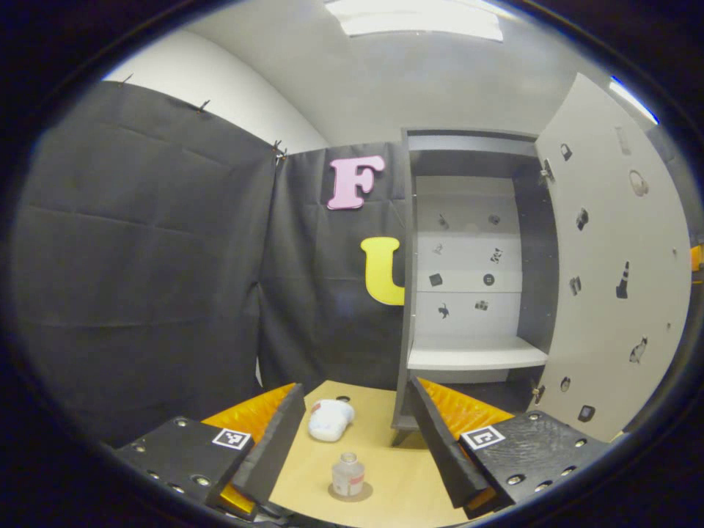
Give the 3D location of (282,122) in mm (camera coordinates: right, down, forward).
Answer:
(-754, -1733, 2013)

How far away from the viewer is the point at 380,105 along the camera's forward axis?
2.16 m

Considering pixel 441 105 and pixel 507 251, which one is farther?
pixel 441 105

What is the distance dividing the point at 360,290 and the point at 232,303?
0.58m

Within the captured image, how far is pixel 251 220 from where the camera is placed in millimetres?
1114

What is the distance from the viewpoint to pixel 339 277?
3.373 ft

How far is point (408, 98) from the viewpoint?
1.96 metres

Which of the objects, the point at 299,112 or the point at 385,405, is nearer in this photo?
the point at 385,405

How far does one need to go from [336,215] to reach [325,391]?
3.035ft

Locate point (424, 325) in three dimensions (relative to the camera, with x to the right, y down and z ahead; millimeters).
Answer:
(247, 236, 743)

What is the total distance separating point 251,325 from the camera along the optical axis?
1008 mm

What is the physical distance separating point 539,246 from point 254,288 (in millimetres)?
1191

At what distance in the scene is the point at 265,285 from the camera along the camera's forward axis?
1.11 metres

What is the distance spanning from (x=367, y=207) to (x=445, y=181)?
408mm

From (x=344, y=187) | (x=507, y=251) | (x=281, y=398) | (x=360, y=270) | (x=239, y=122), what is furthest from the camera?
(x=239, y=122)

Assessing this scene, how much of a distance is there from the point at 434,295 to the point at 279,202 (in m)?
0.97

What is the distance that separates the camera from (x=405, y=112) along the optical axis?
220.7cm

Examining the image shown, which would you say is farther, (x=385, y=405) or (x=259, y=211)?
(x=259, y=211)

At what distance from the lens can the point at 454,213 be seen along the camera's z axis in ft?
2.53

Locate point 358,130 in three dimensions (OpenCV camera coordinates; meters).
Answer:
(0.072, -2.076, 2.724)

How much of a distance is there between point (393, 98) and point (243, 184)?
2143 mm

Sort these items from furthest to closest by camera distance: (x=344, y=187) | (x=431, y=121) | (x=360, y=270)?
(x=431, y=121)
(x=344, y=187)
(x=360, y=270)

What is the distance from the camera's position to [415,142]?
0.55 meters
